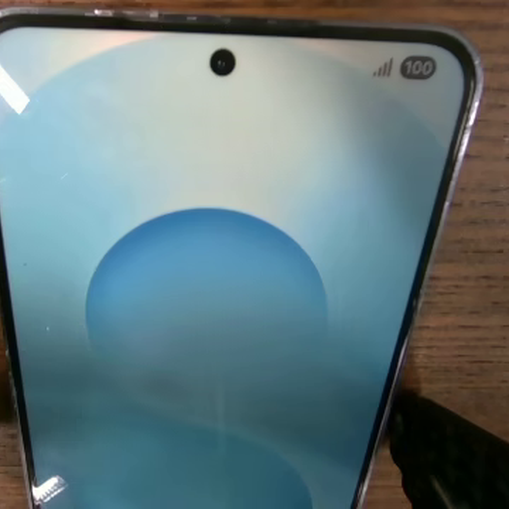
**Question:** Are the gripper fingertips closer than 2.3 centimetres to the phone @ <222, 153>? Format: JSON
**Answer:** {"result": false}

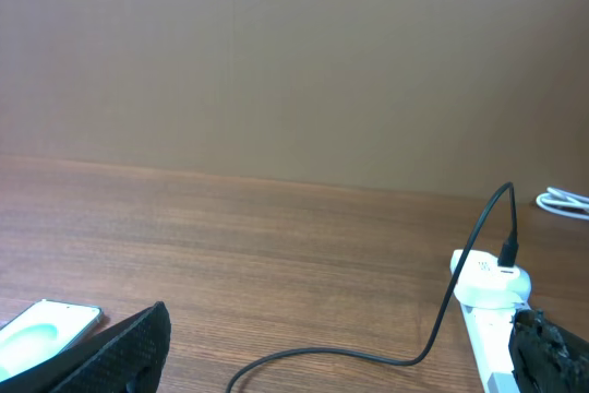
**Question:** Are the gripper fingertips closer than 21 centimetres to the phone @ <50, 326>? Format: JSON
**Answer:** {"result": false}

